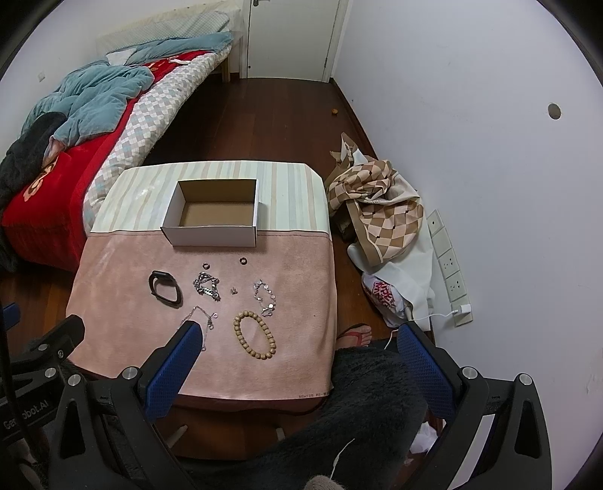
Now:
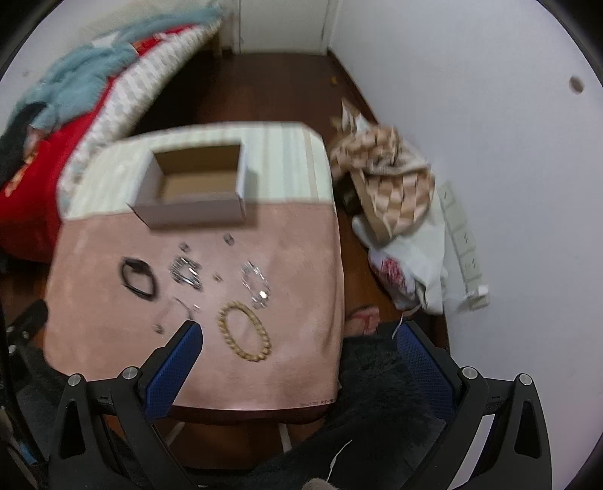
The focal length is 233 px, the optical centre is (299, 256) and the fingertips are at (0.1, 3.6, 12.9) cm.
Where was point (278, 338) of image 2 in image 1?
[281, 341]
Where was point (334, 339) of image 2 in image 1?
[327, 344]
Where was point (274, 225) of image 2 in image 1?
[279, 250]
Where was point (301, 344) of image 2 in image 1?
[300, 347]
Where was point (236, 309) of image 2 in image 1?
[248, 317]
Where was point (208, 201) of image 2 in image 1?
[229, 229]
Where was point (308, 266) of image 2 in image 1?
[306, 284]
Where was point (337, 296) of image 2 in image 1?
[330, 310]
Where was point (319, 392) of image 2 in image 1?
[314, 386]
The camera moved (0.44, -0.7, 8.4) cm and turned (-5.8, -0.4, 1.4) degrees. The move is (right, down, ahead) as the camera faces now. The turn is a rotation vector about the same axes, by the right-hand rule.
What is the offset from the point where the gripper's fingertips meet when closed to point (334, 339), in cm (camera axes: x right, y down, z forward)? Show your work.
Match in image 1: (327, 344)
Lens distortion: too large to triangulate
Depth by eye ≈ 32.5 cm
Right of the camera ≈ 5.0 cm
Down from the camera ≈ 12.2 cm
From the fingertips = (right, down, depth) - fingertips = (5.0, 12.2, 32.5) - (0.1, 3.6, 12.9) = (4.9, 8.6, 19.6) cm
Between the fingers? no
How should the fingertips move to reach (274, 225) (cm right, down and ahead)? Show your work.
Match in image 1: (279, 250)
Lens distortion: small
With the camera's turn undone = (279, 250) rotated by (5.8, 0.4, -1.4) degrees = (280, 227)
Parallax in x = 280 - 274 = 6 px, too small to triangulate
Depth by eye ≈ 36.9 cm
Right of the camera ≈ -4.1 cm
Down from the camera ≈ -5.0 cm
From the fingertips = (right, down, depth) - fingertips = (-4.1, -5.0, 36.9) - (0.1, 3.6, 12.9) = (-4.2, -8.6, 24.0) cm
Between the fingers? no
